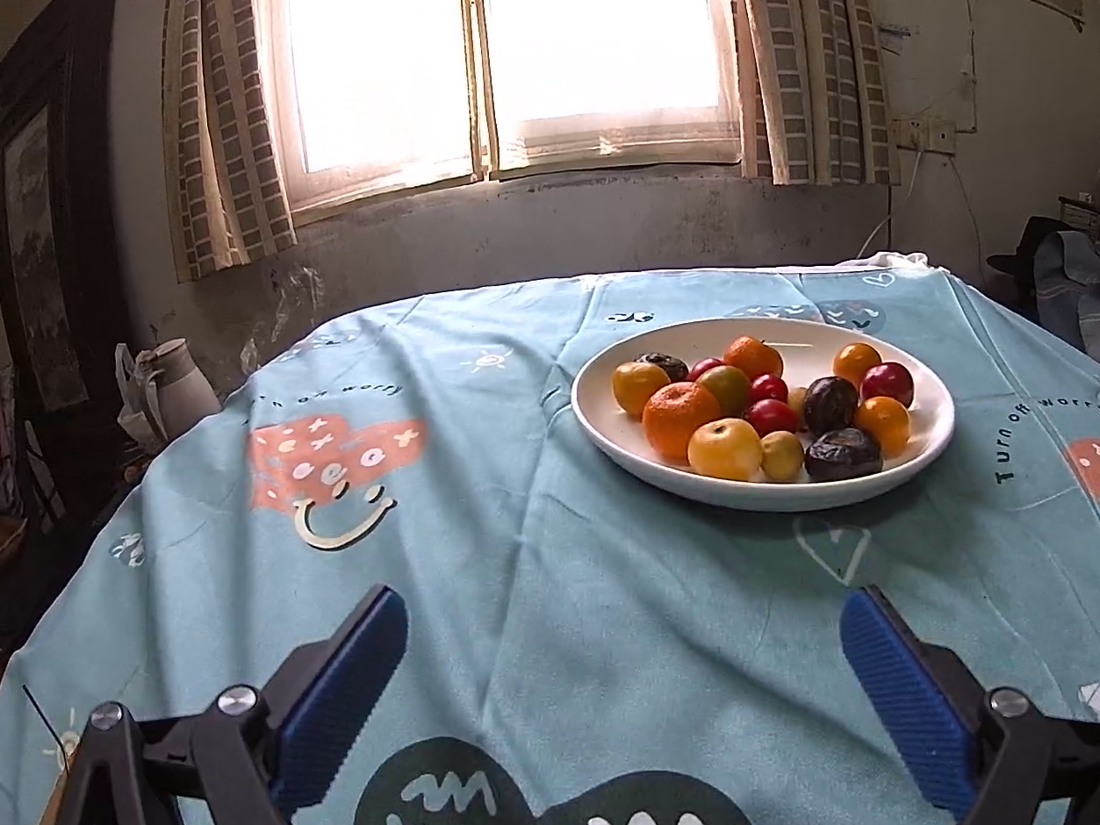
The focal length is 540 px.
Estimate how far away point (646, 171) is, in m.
1.051
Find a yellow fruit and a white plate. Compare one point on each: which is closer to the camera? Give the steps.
Yellow fruit: pixel (726, 450), depth ≈ 27.4 cm
White plate: pixel (808, 347), depth ≈ 42.7 cm
Compare the depths: 27.4 < 42.7
Closer: yellow fruit
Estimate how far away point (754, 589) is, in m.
0.233
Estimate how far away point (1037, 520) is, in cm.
23.5
